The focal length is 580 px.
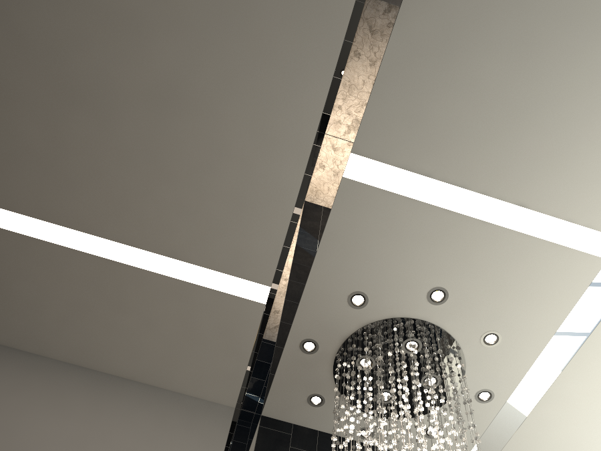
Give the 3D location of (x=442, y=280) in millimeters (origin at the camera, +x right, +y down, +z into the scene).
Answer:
(1257, 488, 5163)

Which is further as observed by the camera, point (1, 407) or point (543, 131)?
point (1, 407)

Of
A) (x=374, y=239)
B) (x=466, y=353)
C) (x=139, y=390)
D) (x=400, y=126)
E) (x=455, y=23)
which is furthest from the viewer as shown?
(x=139, y=390)

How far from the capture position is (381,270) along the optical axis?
204 inches

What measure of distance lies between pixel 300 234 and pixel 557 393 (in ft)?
10.0

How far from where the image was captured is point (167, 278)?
5400 millimetres

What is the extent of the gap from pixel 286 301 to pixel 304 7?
235 centimetres

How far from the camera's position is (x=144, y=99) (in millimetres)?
4741

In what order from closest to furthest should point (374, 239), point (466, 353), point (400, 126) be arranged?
point (400, 126) < point (374, 239) < point (466, 353)

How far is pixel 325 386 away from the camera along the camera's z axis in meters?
5.79

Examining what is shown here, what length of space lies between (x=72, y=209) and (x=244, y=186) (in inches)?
61.4

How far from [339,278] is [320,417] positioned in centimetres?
174

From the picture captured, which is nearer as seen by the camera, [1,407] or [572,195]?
[572,195]

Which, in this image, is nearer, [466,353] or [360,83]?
[360,83]

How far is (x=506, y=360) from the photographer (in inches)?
215

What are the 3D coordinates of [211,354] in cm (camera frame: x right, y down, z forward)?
(-91, 129, 574)

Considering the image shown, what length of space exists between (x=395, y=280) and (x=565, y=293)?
58.3 inches

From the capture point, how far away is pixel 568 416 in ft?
18.6

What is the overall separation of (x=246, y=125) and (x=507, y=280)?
2.57 meters

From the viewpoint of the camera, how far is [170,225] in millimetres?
5165

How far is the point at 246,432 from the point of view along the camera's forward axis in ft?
18.9

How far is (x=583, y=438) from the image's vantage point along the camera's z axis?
5793 millimetres

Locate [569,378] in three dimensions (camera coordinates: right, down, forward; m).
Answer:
(2.63, 1.46, 5.49)
